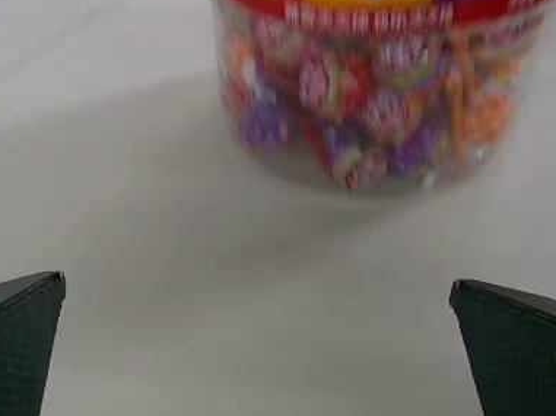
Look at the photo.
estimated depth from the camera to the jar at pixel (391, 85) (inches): 7.8
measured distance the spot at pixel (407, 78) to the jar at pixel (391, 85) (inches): 0.2
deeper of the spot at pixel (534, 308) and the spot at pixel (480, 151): spot at pixel (480, 151)
